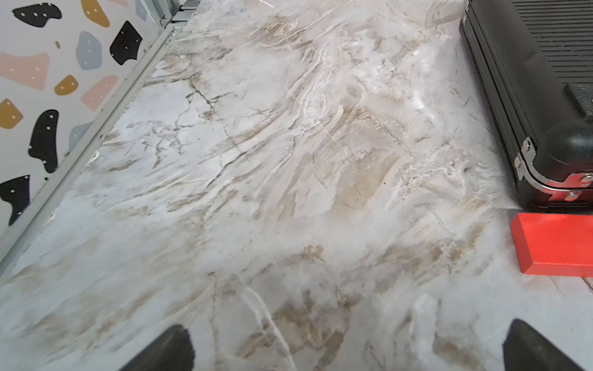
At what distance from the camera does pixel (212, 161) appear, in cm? 25.0
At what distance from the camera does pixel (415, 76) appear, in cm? 26.5
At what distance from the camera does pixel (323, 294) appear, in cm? 17.7
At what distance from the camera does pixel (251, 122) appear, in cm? 26.7
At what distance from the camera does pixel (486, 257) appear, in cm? 16.7
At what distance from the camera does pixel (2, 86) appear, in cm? 30.2
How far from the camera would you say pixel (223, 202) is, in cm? 22.6
